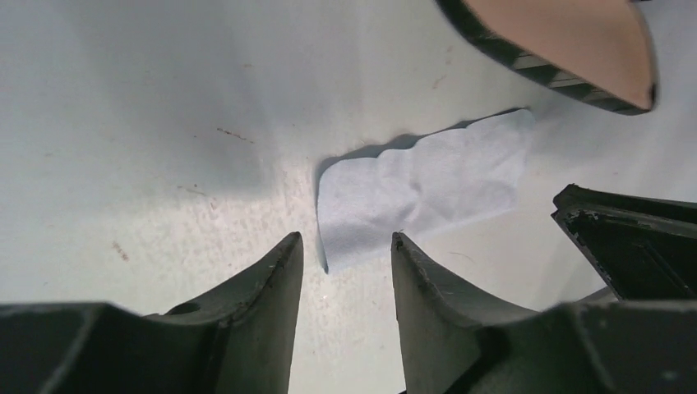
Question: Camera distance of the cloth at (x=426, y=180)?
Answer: 19.8 centimeters.

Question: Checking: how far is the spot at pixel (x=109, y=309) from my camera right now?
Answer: 3.4 centimeters.

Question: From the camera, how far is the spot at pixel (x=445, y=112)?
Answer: 17.9 centimeters.

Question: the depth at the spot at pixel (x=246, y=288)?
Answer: 8.7 centimeters.

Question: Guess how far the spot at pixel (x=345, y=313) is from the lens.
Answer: 22.9 centimeters.

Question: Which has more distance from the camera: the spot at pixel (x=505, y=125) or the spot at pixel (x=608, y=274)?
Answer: The spot at pixel (x=505, y=125).

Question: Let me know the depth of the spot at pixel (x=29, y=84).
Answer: 10.5 centimeters.

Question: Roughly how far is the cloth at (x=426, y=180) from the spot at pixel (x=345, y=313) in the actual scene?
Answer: 10.1 centimeters.

